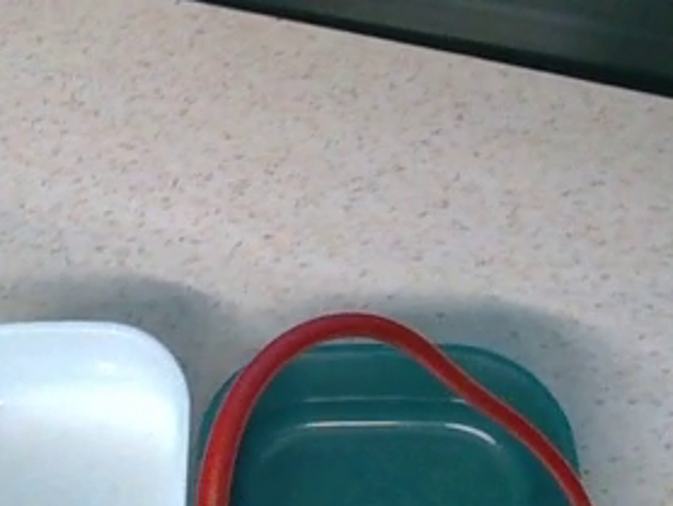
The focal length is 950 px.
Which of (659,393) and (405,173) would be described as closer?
(659,393)

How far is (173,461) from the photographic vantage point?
0.49 meters

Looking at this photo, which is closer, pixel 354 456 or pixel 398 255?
pixel 354 456

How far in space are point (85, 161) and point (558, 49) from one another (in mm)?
304

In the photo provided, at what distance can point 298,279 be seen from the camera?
54.7 cm

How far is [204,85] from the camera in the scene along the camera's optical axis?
0.62 metres

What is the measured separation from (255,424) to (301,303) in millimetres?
84

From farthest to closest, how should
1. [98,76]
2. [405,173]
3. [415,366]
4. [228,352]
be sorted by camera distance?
[98,76] → [405,173] → [228,352] → [415,366]

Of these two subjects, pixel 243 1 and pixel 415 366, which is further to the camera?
pixel 243 1

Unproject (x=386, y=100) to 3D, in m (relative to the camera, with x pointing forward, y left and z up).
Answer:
(0.609, -0.030, 0.097)

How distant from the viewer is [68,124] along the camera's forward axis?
24.24 inches

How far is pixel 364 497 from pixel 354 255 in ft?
0.46

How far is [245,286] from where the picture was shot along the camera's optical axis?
54.6cm

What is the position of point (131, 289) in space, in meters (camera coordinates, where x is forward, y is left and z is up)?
(0.549, 0.120, -0.021)

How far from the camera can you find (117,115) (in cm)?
61.7

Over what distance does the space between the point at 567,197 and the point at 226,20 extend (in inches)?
10.25

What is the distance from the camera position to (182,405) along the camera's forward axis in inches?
17.49

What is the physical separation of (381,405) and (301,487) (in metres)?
0.06

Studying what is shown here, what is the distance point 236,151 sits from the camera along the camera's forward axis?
23.46 inches

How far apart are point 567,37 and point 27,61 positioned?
0.36 meters

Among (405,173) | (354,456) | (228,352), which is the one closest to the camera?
(354,456)

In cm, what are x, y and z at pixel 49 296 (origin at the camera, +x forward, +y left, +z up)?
(55.0, 17.1, -2.6)

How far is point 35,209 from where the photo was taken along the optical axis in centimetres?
58.2
